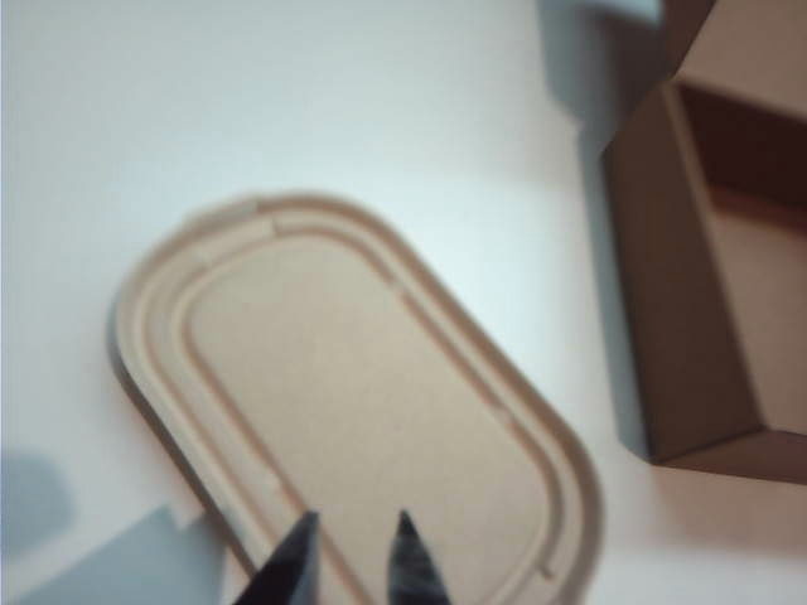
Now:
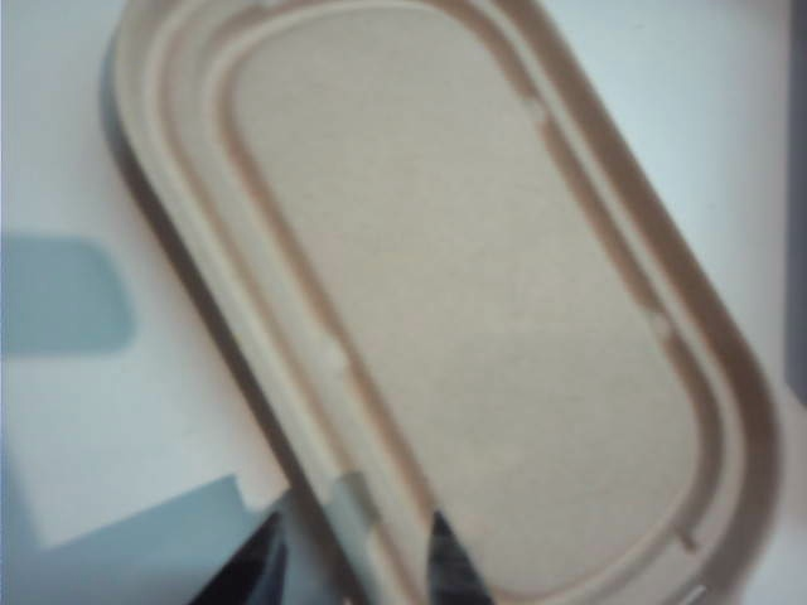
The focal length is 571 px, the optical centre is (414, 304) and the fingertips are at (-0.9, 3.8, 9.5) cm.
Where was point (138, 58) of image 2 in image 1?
[129, 314]
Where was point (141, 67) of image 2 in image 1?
[132, 318]
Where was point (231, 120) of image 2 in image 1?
[190, 339]
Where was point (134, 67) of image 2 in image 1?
[127, 319]
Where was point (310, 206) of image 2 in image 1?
[246, 383]
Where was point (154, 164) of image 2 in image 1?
[142, 376]
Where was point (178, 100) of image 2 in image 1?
[155, 333]
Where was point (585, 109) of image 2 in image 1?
[428, 281]
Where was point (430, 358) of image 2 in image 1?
[337, 469]
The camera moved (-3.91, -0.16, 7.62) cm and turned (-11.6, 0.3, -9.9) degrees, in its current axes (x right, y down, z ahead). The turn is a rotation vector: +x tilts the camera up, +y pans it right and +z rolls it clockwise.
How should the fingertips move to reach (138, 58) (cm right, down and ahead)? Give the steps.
Match in image 1: (129, 314)
Lens distortion: small
With the camera's turn undone = (129, 314) rotated by (11.6, -0.3, 9.9) degrees = (131, 146)
Shift in y = 146 − 58 = 88 px
Pixels from centre = 146 − 304 = -158 px
Depth = (focal length × move down − pixels from centre × move ahead) ÷ shift = (571 × (-0.16) − (-158) × 7.62) ÷ 88 = (-91.36 − (-1203.96)) ÷ 88 = 1112.6 ÷ 88 = 12.6 cm
Right of the camera = (x − centre x) × depth ÷ focal length = (138 − 414) × 12.6 ÷ 571 = -6.1 cm
Down from the camera = (y − centre y) × depth ÷ focal length = (58 − 304) × 12.6 ÷ 571 = -5.4 cm
Offset = (right, down, depth) − fingertips = (-6.1, -5.4, 12.6) − (-0.9, 3.8, 9.5) = (-5.2, -9.2, 3.1) cm
Between the fingers? no
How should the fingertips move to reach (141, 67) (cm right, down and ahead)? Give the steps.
Match in image 1: (132, 318)
Lens distortion: small
With the camera's turn undone = (132, 318) rotated by (11.6, -0.3, 9.9) degrees = (133, 151)
Shift in y = 151 − 67 = 84 px
Pixels from centre = 151 − 304 = -153 px
Depth = (focal length × move down − pixels from centre × move ahead) ÷ shift = (571 × (-0.16) − (-153) × 7.62) ÷ 84 = (-91.36 − (-1165.86)) ÷ 84 = 1074.5 ÷ 84 = 12.8 cm
Right of the camera = (x − centre x) × depth ÷ focal length = (141 − 414) × 12.8 ÷ 571 = -6.1 cm
Down from the camera = (y − centre y) × depth ÷ focal length = (67 − 304) × 12.8 ÷ 571 = -5.3 cm
Offset = (right, down, depth) − fingertips = (-6.1, -5.3, 12.8) − (-0.9, 3.8, 9.5) = (-5.2, -9.1, 3.3) cm
Between the fingers? no
